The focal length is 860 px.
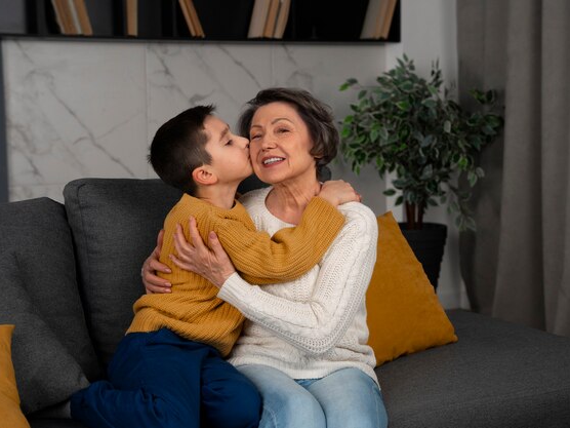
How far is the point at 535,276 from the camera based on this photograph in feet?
12.7

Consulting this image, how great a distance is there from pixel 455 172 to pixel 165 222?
2705 millimetres

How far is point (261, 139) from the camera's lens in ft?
6.71

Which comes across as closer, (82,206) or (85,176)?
(82,206)

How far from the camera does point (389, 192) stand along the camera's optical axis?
14.1 feet

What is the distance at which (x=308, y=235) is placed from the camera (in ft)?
6.15

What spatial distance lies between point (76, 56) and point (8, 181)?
67cm

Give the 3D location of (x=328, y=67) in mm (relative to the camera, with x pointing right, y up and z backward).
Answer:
(235, 792, -4657)

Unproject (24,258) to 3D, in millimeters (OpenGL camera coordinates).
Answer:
(-617, -104, -2027)

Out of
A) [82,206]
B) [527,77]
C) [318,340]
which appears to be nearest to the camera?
[318,340]

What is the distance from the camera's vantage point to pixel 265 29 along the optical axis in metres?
4.38

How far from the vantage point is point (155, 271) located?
2.00 m

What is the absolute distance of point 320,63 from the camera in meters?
4.63

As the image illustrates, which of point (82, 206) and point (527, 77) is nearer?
point (82, 206)

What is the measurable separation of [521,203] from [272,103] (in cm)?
208

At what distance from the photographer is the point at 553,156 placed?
11.9 feet

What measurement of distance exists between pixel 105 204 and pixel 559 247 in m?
2.19

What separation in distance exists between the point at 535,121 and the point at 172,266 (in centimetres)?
236

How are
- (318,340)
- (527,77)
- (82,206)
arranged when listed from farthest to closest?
(527,77)
(82,206)
(318,340)

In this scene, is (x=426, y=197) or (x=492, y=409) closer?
(x=492, y=409)

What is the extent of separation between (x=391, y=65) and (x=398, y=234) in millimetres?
2467

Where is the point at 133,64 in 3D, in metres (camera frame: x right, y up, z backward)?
(-0.74, 0.73, -4.21)

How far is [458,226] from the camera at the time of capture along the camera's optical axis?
4.10 metres
